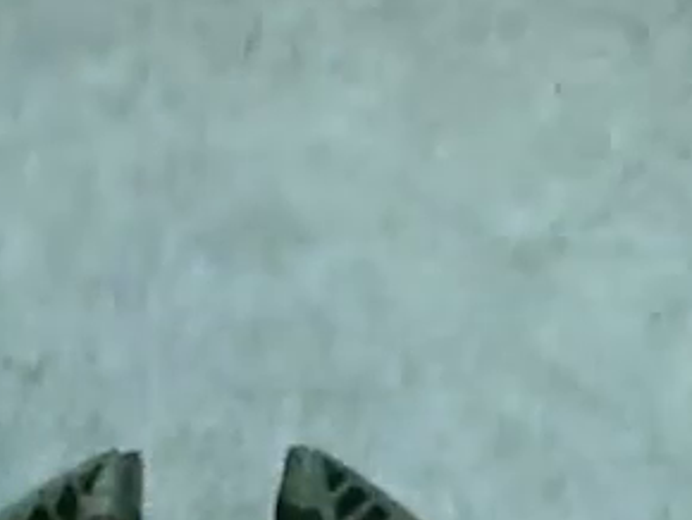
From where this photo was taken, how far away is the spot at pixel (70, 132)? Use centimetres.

24.4 cm

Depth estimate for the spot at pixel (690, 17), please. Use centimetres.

31.2 cm

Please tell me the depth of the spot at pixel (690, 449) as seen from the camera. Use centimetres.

25.8 cm

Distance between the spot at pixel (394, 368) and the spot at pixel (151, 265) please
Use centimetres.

5.9 cm

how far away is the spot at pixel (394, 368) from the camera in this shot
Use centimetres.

24.4 cm

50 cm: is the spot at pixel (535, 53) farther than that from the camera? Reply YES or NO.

NO

